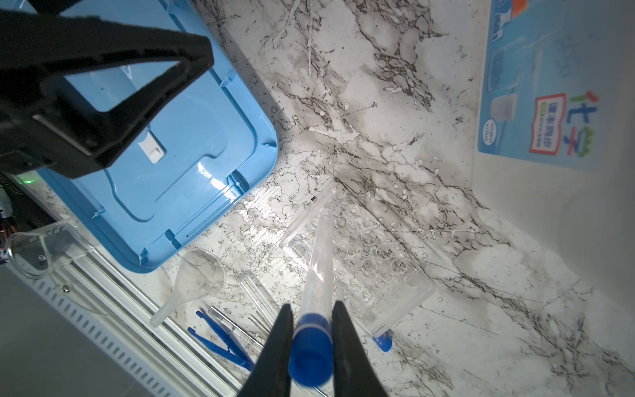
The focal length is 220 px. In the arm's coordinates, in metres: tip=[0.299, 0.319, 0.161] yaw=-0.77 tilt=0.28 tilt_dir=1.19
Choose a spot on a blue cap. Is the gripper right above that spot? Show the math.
Blue cap: at (312, 348)
Going straight down, the gripper lands at: (305, 317)
Offset right in the image ~ 0.004 m
Offset up in the image ~ 0.006 m (as if seen from straight overhead; perspective puts the point's pixel below the landing spot)
Image right, in the arm's axes = (cos(yaw), sin(yaw)) = (cos(-0.77), sin(-0.77)) = (0.718, -0.696)
Image up, in the arm's axes = (-sin(yaw), cos(yaw)) = (0.696, 0.718)
Move = offset right * image right + offset up * image up = 0.004 * (0.718, -0.696) + 0.006 * (0.696, 0.718) = (0.007, 0.002) m
Goal = tip + move = (0.299, 0.319) + (0.007, 0.002) = (0.306, 0.321) m
Length of the move = sqrt(0.007**2 + 0.002**2) = 0.007 m
Lined up (within 0.02 m)? 0.007 < 0.02, so yes
